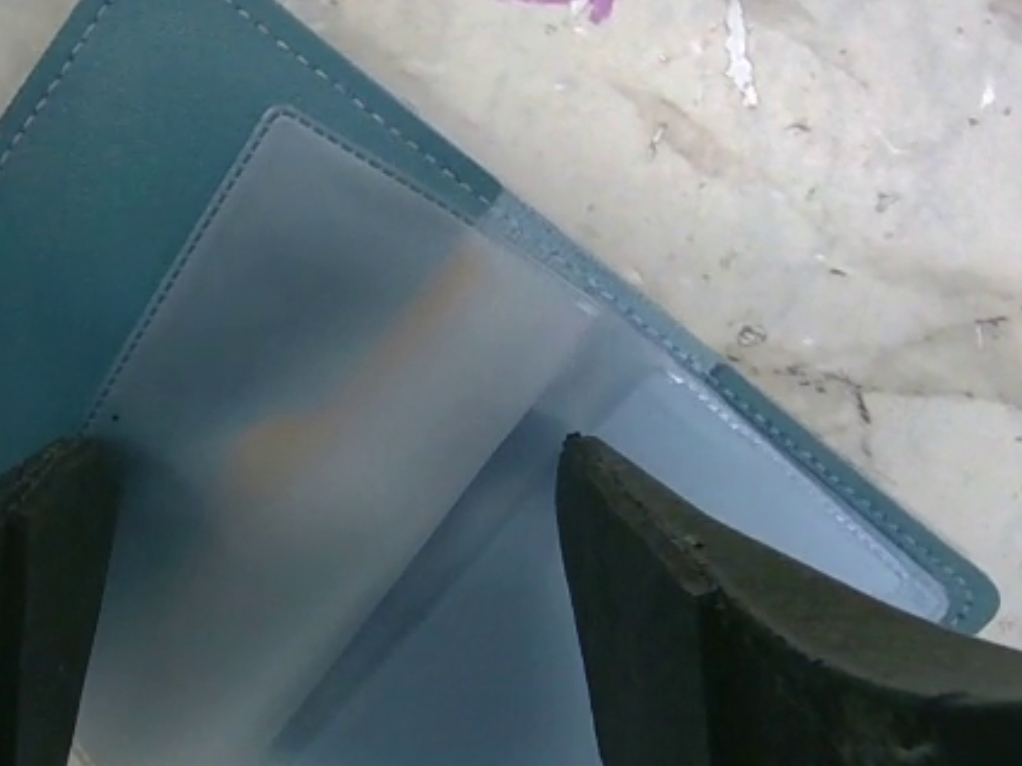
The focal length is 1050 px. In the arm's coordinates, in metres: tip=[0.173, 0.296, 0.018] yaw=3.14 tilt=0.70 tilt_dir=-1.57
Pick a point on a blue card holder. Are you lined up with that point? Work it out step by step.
Blue card holder: pixel (227, 280)
Going straight down, the gripper lands at: (330, 454)
Gap right in the picture ≈ -0.014 m
Gap up in the picture ≈ 0.026 m
Picture right, in the arm's axes = (cos(yaw), sin(yaw)) = (cos(3.14), sin(3.14)) = (-1.000, 0.002)
Picture up, in the arm's axes = (-sin(yaw), cos(yaw)) = (-0.002, -1.000)
Move = gap right × picture right + gap up × picture up = -0.014 × (-1.000, 0.002) + 0.026 × (-0.002, -1.000) = (0.014, -0.026) m
Target = tip + move = (0.173, 0.296) + (0.014, -0.026) = (0.187, 0.270) m
Distance to move = √(0.014² + (-0.026)²) = 0.030 m
Lined up (within 0.02 m)? 0.030 ≥ 0.02, so no
